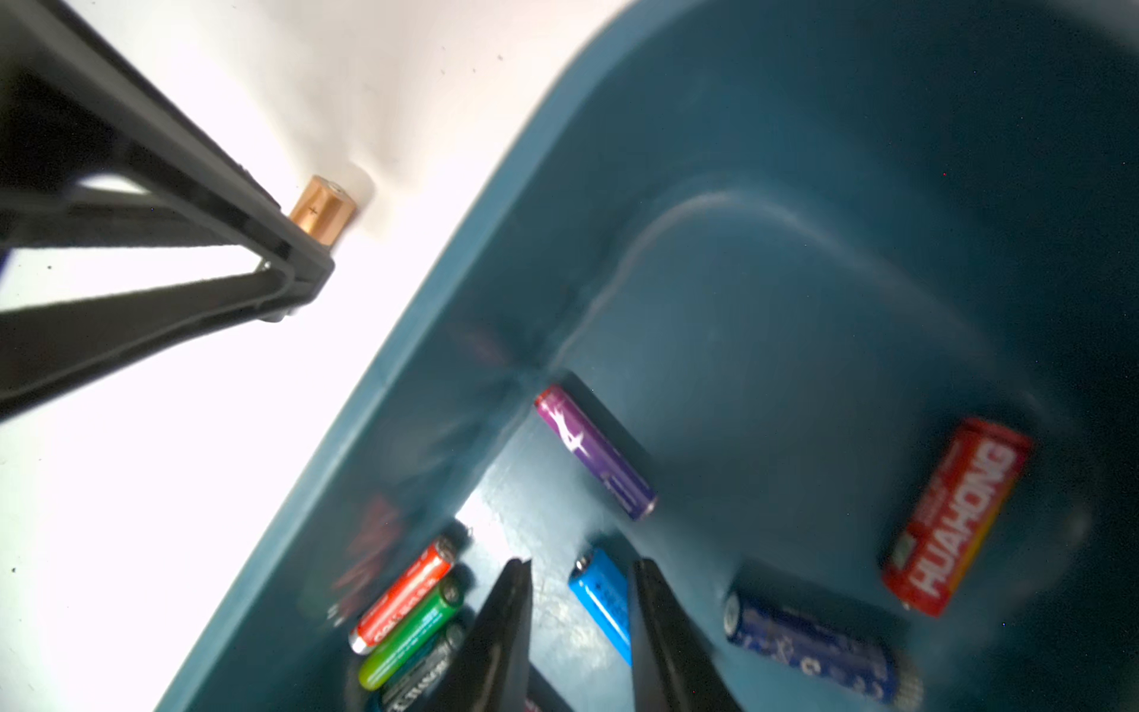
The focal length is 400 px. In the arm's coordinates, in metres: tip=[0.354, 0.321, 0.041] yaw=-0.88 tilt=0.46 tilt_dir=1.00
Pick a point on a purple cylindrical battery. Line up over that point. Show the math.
Purple cylindrical battery: at (559, 411)
Spot straight below the gripper: (587, 526)
Gap right in the picture ≈ -0.008 m
Gap up in the picture ≈ 0.035 m
Picture right, in the arm's axes = (cos(yaw), sin(yaw)) = (cos(-0.88), sin(-0.88)) = (0.637, -0.771)
Picture up, in the arm's axes = (-sin(yaw), cos(yaw)) = (0.771, 0.637)
Move = gap right × picture right + gap up × picture up = -0.008 × (0.637, -0.771) + 0.035 × (0.771, 0.637) = (0.022, 0.028) m
Target = tip + move = (0.354, 0.321) + (0.022, 0.028) = (0.376, 0.349) m
Distance to move = √(0.022² + 0.028²) = 0.036 m
Lined up already (within 0.02 m)? 0.036 ≥ 0.02, so no
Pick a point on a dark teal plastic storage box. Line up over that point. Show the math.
Dark teal plastic storage box: at (801, 231)
Spot straight below the gripper: (587, 526)
Gap right in the picture ≈ 0.060 m
Gap up in the picture ≈ 0.082 m
Picture right, in the arm's axes = (cos(yaw), sin(yaw)) = (cos(-0.88), sin(-0.88)) = (0.637, -0.771)
Picture up, in the arm's axes = (-sin(yaw), cos(yaw)) = (0.771, 0.637)
Move = gap right × picture right + gap up × picture up = 0.060 × (0.637, -0.771) + 0.082 × (0.771, 0.637) = (0.101, 0.006) m
Target = tip + move = (0.354, 0.321) + (0.101, 0.006) = (0.455, 0.327) m
Distance to move = √(0.101² + 0.006²) = 0.101 m
Lined up already (within 0.02 m)? 0.101 ≥ 0.02, so no
